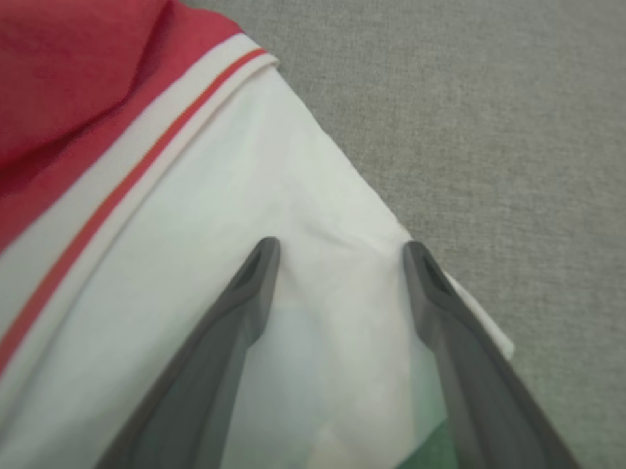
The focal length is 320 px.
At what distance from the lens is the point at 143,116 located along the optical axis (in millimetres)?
102

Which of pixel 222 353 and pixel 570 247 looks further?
pixel 570 247

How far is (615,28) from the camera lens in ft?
0.465

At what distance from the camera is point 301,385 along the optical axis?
8.2 centimetres

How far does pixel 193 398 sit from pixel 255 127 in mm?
80

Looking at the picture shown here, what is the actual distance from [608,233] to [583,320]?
0.033 m

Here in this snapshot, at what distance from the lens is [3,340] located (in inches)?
3.24

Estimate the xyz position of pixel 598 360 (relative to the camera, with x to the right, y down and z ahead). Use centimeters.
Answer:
(8.3, 3.7, 8.4)

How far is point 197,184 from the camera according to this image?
10.3 cm

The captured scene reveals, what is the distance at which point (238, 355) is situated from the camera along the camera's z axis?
0.075 m

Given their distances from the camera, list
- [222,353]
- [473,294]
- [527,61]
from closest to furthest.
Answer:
[222,353] < [473,294] < [527,61]

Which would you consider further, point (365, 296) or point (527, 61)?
point (527, 61)

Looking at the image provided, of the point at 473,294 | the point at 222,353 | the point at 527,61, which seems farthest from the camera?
the point at 527,61

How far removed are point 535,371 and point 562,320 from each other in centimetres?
1.8

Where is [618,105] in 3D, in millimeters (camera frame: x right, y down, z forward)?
(128, -55, 118)

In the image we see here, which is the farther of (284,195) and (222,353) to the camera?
(284,195)

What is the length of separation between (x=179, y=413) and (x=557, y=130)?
5.81 inches

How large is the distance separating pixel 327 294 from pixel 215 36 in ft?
0.322

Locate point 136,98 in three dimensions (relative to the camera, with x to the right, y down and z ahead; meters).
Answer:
(-0.055, -0.042, 0.103)

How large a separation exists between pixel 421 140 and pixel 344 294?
6.1cm

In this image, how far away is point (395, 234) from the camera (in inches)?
3.83

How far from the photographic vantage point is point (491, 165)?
0.106 metres

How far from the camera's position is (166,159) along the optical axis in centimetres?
10.1
